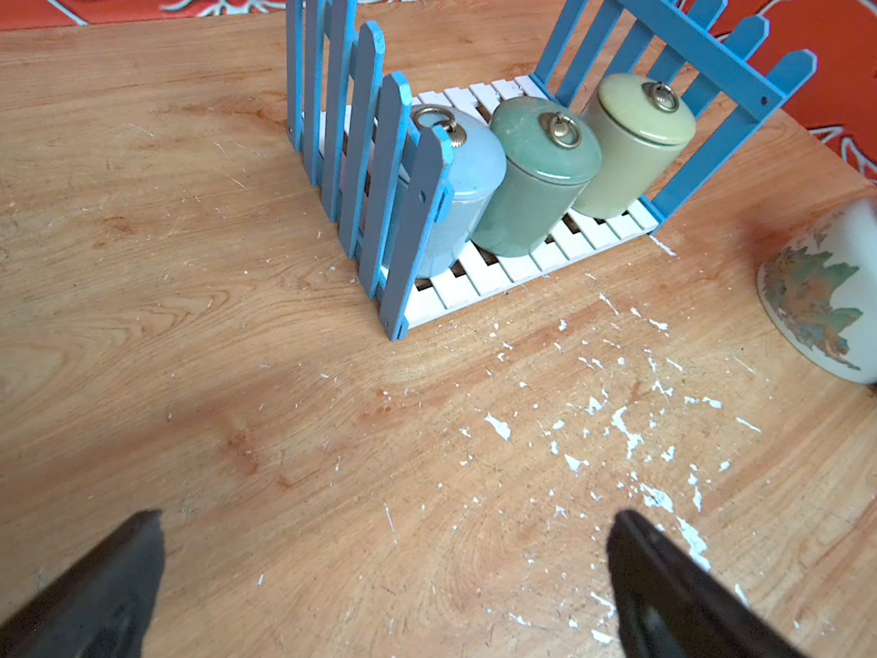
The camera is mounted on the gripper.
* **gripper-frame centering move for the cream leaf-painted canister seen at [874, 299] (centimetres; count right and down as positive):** +37.1, +7.7
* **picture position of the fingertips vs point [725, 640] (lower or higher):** higher
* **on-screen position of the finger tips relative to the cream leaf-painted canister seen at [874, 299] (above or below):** below
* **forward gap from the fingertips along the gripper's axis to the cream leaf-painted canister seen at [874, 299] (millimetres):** 229
